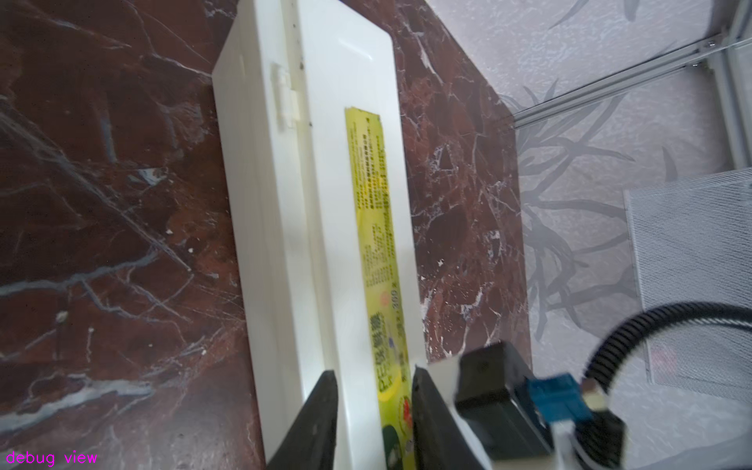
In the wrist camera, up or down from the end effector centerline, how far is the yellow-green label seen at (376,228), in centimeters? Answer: up by 1.8
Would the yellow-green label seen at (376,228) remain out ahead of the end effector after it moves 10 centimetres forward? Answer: No.
